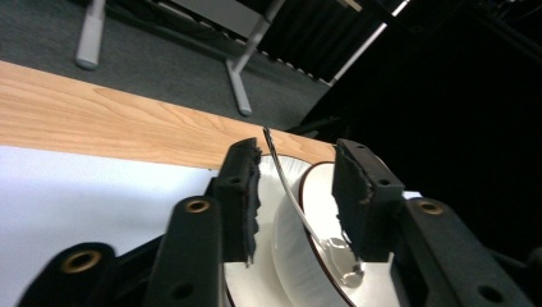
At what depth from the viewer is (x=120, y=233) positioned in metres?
0.16

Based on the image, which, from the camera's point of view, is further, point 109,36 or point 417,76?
point 109,36

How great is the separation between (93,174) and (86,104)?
0.09 m

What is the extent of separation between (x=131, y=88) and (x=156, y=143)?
44.04 inches

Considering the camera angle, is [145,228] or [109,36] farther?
[109,36]

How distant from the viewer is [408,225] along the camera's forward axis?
2.67 inches

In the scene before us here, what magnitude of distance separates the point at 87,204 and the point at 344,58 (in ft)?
8.70

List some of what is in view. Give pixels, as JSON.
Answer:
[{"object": "spoon handle", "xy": [285, 183]}]

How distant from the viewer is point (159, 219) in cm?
17.8

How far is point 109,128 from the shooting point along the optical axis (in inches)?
8.79

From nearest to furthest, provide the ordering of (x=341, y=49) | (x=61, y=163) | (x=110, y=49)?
(x=61, y=163) → (x=110, y=49) → (x=341, y=49)

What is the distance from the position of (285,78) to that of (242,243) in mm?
2278

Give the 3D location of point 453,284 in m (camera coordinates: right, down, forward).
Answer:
(0.033, 0.024, 0.050)

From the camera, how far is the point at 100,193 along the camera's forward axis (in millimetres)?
166

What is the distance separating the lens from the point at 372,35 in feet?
7.90

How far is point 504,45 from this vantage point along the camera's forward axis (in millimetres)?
998

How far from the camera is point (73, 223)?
14.8 cm

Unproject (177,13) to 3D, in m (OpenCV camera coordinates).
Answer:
(-0.603, -0.901, 1.771)
